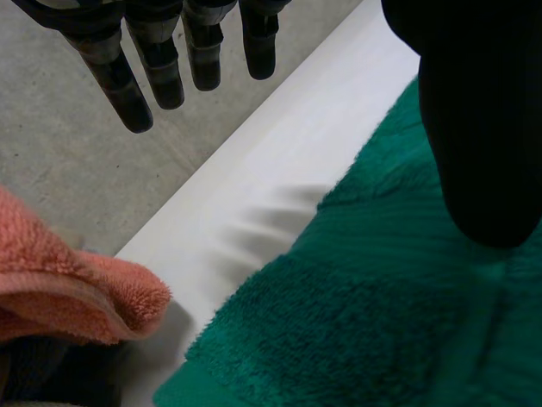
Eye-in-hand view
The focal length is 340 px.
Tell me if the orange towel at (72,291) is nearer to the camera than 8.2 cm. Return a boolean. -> false
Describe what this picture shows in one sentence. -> Black robotic fingers hover above a white surface with a green towel on it and an orange-pink towel at the left, with a grey floor beyond the edge.
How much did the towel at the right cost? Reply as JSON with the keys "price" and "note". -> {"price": null, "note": "The price can't be told from the photo."}
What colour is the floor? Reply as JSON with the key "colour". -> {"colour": "grey"}
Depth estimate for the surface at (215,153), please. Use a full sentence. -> The surface at (215,153) sits 55.6 cm from the camera.
